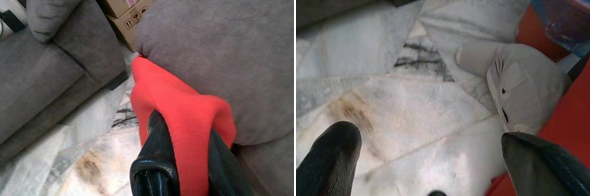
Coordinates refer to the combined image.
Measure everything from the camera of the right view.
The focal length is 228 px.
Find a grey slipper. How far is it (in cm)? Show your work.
Position in the image: (520, 89)
Edges: (491, 94), (545, 56)
Apparent size = √((545 − 491)² + (94 − 56)²) = 66 px
Physical size ≈ 16.6 cm
Depth = focal length × physical size ÷ apparent size = 228 × 16.6 ÷ 66 = 57.3 cm
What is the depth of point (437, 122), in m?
0.698
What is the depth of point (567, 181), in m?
0.062
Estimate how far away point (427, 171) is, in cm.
66.3
